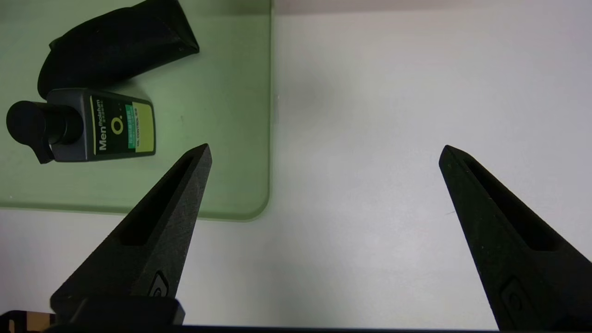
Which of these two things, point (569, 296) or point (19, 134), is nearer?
point (569, 296)

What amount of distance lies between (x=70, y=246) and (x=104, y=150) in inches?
7.76

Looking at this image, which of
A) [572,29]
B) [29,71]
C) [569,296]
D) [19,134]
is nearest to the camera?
[569,296]

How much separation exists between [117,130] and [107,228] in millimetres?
155

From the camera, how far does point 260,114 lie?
1.091 ft

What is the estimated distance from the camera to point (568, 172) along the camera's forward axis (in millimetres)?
302

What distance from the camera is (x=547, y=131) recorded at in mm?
302

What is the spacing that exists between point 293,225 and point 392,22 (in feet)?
0.795

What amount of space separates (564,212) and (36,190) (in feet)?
1.997

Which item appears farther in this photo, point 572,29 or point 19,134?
point 572,29

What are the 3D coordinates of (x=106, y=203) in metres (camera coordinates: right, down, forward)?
(-0.235, 0.043, 0.365)

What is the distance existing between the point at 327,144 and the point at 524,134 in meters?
0.202

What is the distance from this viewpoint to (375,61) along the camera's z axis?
31.6 centimetres

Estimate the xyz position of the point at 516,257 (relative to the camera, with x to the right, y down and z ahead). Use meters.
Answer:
(0.054, 0.022, 0.074)

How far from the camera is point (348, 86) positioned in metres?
0.321

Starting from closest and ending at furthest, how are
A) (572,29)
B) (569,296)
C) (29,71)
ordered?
(569,296)
(572,29)
(29,71)

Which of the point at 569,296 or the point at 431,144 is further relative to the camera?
the point at 431,144

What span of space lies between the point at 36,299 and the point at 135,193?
0.208m

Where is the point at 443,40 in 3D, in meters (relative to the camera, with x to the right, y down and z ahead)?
(0.150, -0.132, 0.307)

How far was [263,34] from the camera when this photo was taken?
12.78 inches

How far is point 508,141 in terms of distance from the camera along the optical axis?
0.307 meters

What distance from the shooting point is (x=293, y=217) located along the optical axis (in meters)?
0.340

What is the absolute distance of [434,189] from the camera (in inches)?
12.57
